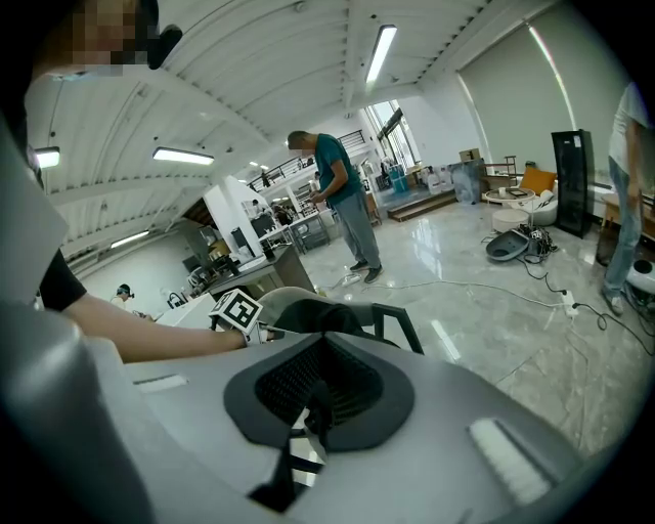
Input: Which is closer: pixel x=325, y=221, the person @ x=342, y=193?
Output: the person @ x=342, y=193
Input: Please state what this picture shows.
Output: The picture shows a fisheye view of a bright, spacious indoor workspace with several people, seen from just above a grey surface holding a dark, mesh-like object.
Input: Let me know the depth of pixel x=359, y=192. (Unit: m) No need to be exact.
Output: about 1.3 m
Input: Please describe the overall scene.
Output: The scene is a large, bright room with a white sloped ceiling, long ceiling lights and a glossy, marbled floor. A person in a teal shirt and grey trousers stands near desks, while other people are partly visible at the sides. In the foreground, an arm reaches across a grey surface, and cables and assorted items lie on the floor to the right.
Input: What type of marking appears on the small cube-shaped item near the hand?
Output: A black-and-white square fiducial pattern
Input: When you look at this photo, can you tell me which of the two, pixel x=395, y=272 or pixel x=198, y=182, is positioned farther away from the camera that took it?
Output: pixel x=198, y=182
